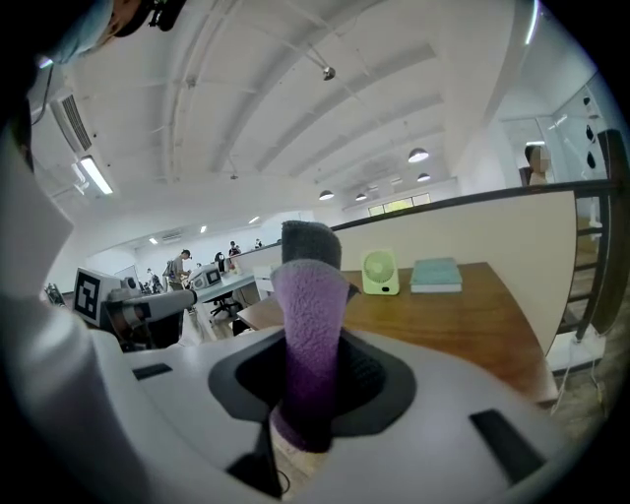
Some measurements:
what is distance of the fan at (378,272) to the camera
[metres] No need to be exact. Close to 0.5 metres.
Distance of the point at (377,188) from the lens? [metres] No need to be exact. About 5.8 metres.
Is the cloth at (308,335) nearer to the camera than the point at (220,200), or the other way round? The cloth at (308,335), I think.
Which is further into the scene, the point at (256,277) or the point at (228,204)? It's the point at (228,204).
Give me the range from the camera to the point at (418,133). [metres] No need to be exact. The point at (418,133) sits about 3.1 metres away.
